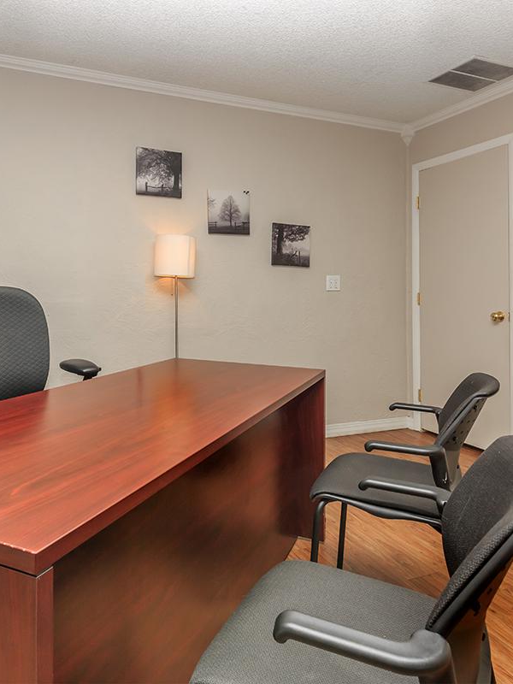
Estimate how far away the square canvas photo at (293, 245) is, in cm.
423.0
